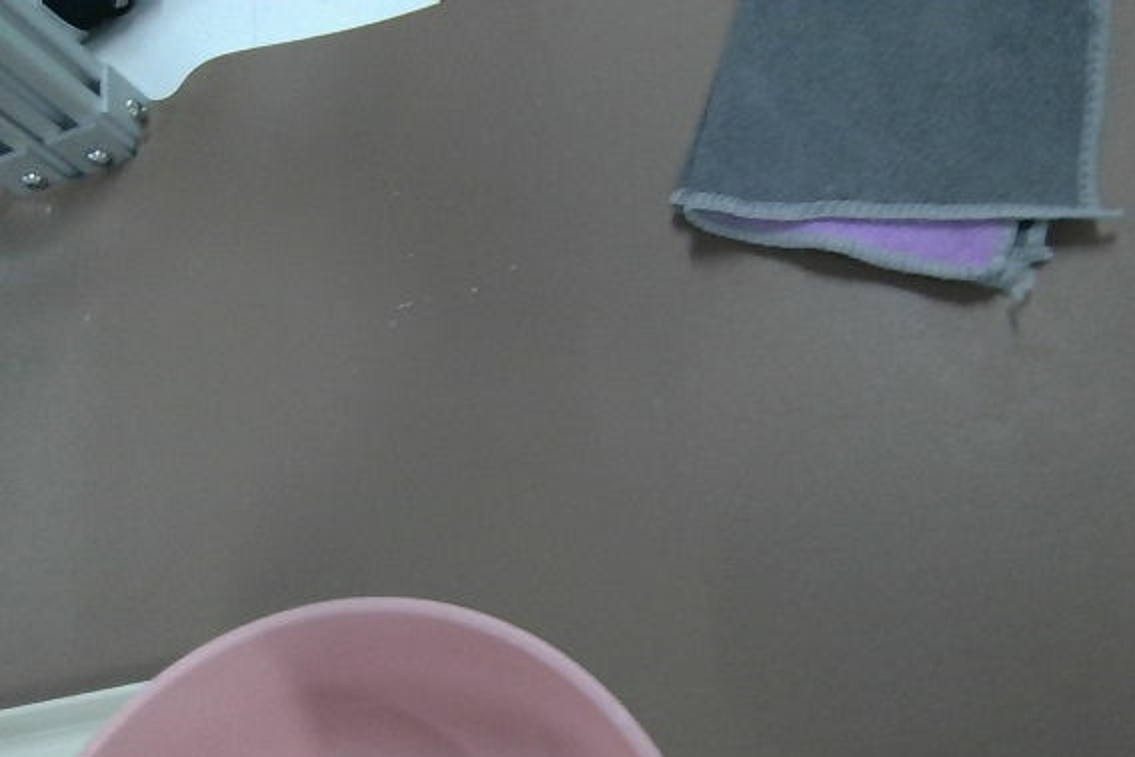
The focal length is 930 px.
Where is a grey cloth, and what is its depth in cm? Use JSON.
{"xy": [901, 121], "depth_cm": 30.5}
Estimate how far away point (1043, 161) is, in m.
0.29
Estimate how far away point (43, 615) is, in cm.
34.8
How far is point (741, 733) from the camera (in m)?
0.27
